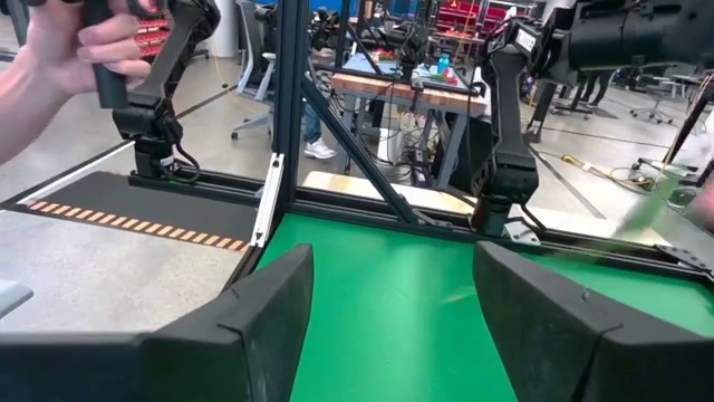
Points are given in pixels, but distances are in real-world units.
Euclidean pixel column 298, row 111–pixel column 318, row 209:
171 millimeters
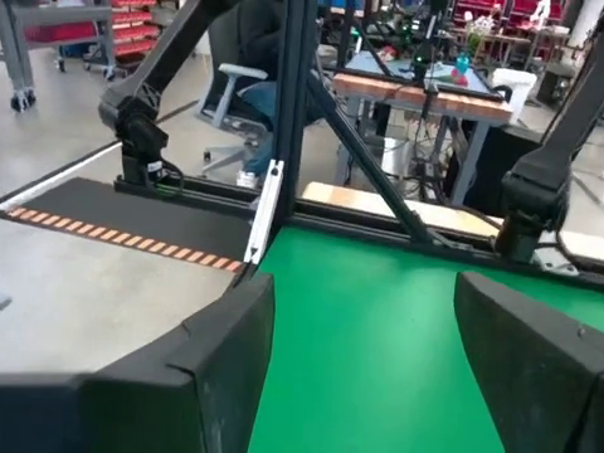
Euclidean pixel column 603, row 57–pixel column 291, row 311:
533 millimeters
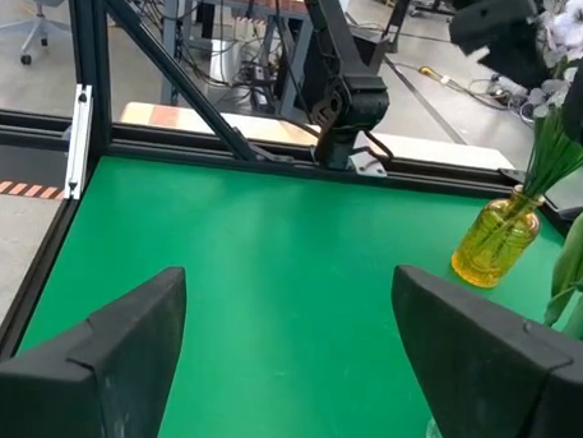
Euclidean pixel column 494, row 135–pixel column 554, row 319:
3278 millimeters
